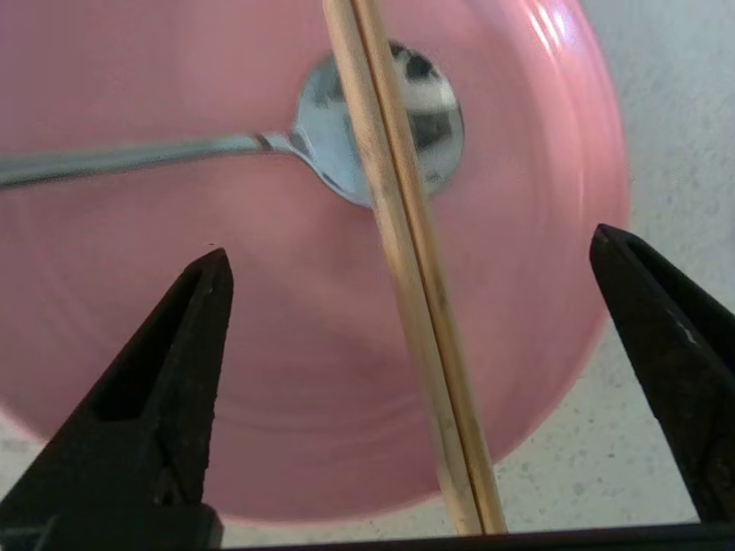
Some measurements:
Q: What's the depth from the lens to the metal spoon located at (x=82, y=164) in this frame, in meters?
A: About 0.132 meters
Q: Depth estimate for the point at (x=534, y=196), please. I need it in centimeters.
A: About 17.7 centimeters
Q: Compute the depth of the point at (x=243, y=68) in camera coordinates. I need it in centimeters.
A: About 15.8 centimeters
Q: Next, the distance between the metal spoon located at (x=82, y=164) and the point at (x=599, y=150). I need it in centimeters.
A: About 16.1 centimeters
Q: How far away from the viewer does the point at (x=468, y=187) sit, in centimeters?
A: About 17.8 centimeters
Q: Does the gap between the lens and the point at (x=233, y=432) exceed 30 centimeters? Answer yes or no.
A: No
